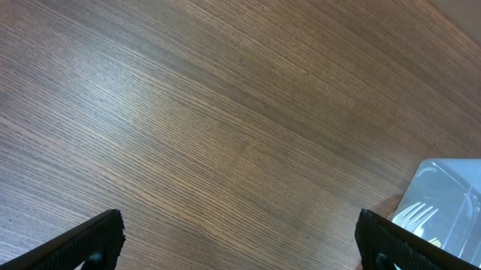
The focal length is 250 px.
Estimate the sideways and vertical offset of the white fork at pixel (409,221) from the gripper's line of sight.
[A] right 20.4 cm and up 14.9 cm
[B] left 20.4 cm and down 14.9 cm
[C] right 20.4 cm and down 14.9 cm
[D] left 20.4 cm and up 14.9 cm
[C]
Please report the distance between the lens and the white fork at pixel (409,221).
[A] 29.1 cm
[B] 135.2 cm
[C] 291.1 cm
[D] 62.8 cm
[A]
